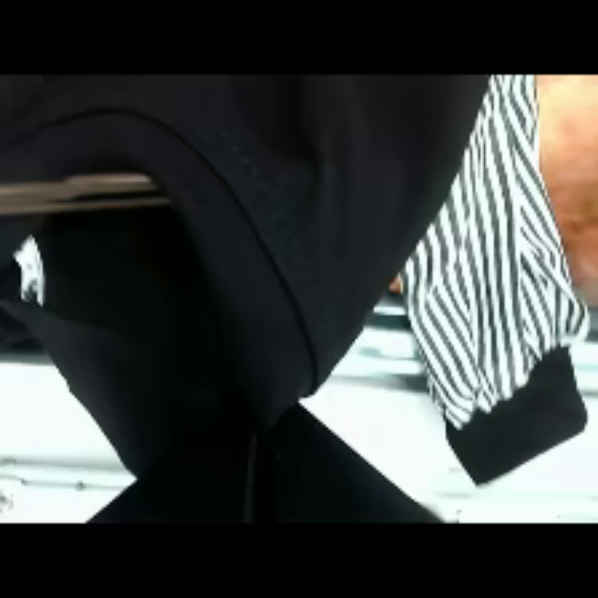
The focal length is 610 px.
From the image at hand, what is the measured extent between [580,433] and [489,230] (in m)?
0.167

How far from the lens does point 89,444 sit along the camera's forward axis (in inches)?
18.13

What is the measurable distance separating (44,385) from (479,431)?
0.310 metres

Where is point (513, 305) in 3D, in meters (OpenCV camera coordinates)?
(0.147, -0.014, 0.355)

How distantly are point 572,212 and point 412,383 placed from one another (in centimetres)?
15.2

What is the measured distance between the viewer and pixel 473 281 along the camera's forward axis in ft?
1.218

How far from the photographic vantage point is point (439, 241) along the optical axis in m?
0.364

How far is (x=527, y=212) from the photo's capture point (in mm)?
375

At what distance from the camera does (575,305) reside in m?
0.411

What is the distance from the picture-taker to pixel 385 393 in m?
0.445

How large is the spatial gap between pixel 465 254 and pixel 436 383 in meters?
0.086

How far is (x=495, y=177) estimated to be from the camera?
352mm

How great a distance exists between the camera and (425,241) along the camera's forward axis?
0.367 meters

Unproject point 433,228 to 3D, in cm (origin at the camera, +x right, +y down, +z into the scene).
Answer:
(10.3, -6.0, 36.2)

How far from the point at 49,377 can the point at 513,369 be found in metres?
0.315

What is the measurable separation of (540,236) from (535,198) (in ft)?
0.086

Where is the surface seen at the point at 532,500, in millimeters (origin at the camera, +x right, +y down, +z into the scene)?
(208, 130, 468)

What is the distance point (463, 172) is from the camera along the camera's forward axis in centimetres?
35.0
